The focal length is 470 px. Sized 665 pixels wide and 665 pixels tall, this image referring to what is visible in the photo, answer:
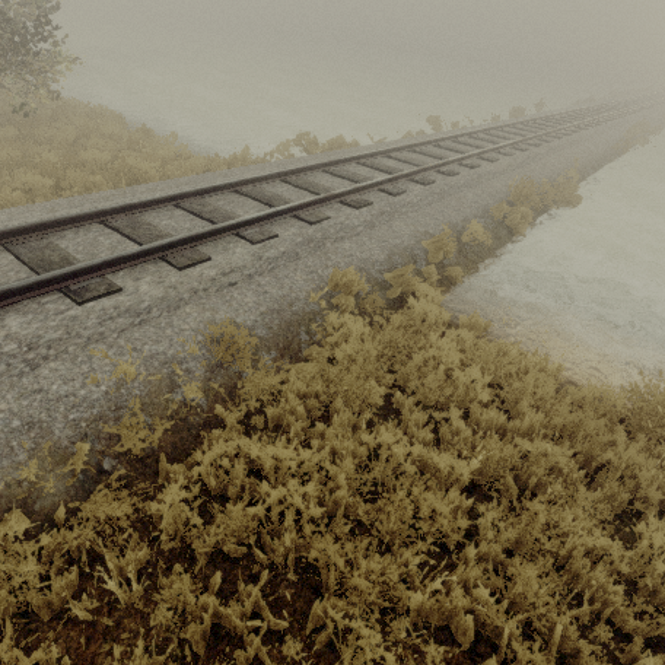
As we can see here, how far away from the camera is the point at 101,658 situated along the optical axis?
10.3ft

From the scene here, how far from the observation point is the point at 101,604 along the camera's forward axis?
3401 millimetres

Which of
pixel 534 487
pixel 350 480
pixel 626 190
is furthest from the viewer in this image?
pixel 626 190

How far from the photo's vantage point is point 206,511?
4.15 metres

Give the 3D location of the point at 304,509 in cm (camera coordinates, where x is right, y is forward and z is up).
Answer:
(-24, 381, -144)

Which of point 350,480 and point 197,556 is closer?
point 197,556

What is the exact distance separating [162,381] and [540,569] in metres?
3.78

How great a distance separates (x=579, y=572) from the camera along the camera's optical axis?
4.00 meters

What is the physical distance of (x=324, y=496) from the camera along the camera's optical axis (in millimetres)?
4304

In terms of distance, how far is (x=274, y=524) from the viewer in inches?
155

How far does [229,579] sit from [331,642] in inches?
35.5

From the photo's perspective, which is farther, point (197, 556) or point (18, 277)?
point (18, 277)

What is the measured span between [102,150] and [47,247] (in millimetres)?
6259

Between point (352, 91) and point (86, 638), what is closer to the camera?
point (86, 638)

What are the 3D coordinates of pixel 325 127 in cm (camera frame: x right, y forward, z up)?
(-35, 2067, 915)

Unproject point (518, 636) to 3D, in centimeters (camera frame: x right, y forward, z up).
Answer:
(142, 372, -234)

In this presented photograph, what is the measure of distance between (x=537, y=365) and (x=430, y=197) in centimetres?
561

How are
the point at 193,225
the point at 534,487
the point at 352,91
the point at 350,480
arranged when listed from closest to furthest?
1. the point at 350,480
2. the point at 534,487
3. the point at 193,225
4. the point at 352,91

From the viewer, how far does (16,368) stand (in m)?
4.42

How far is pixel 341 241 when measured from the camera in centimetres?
815

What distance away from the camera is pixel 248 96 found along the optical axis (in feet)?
80.6
